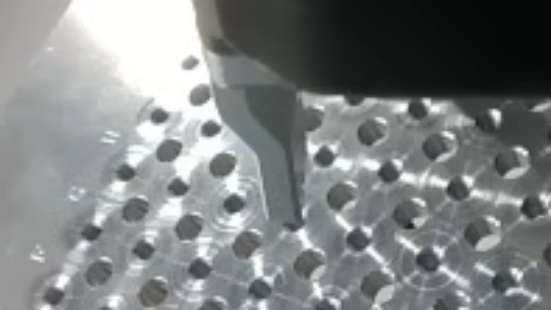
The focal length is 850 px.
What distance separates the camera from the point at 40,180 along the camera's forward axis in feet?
0.890

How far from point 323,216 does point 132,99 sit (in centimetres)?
8.3

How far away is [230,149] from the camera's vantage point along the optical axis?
246 mm

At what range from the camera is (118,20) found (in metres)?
0.294

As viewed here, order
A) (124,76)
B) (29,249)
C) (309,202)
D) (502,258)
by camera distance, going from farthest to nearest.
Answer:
1. (124,76)
2. (29,249)
3. (309,202)
4. (502,258)

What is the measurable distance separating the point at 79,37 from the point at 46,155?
0.045 metres

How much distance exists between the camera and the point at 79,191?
262 mm

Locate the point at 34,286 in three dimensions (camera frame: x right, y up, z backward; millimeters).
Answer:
(-67, -37, -251)

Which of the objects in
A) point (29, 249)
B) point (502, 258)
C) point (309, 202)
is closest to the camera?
point (502, 258)

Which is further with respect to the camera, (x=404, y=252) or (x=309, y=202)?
(x=309, y=202)

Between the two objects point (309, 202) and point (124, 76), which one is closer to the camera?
point (309, 202)

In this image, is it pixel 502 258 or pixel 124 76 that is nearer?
pixel 502 258

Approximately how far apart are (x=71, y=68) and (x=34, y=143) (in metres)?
0.029

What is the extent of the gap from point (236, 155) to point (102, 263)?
0.157ft

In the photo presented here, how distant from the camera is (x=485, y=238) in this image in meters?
0.198

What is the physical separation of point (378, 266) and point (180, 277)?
5.6 centimetres

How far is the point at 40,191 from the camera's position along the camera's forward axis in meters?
0.269

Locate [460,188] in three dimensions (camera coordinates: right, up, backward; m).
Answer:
(0.046, -0.008, -0.208)

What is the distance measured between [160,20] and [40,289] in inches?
3.69

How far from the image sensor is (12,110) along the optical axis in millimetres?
294

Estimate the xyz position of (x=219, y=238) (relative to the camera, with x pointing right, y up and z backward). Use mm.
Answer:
(-15, -23, -232)

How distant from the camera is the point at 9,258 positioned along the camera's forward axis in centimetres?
26.1

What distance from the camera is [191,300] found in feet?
0.740
